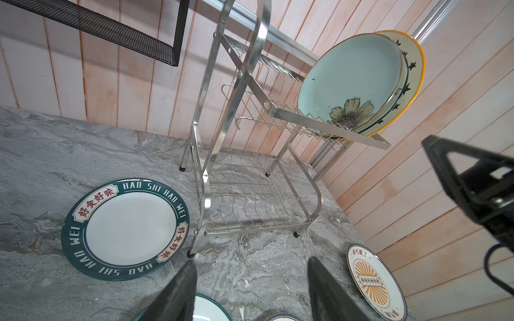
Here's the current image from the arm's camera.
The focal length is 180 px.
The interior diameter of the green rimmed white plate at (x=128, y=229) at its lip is 7.1 inches.
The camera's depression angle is 33°.
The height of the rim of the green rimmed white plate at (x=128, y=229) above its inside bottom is 0.7 inches.
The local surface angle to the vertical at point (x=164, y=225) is 80°.
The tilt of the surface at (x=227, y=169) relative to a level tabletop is 1°.
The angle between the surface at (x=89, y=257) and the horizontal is 33°.
